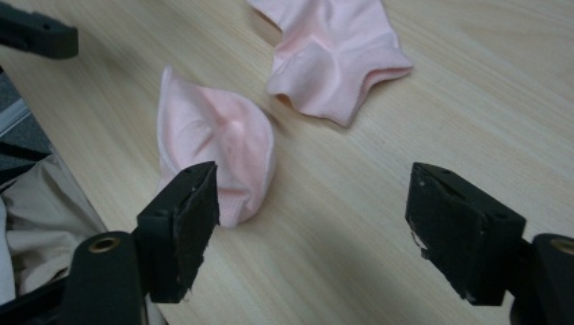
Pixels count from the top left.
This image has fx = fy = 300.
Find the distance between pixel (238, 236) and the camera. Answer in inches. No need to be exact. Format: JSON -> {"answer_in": 6}
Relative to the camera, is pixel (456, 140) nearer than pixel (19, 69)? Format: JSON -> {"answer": true}
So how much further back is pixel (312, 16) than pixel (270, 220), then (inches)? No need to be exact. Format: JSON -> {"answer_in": 1}
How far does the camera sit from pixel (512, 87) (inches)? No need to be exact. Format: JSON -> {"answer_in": 6}
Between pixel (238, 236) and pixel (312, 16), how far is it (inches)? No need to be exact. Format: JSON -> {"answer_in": 6}
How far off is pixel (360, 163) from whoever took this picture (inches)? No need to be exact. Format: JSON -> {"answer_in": 6}
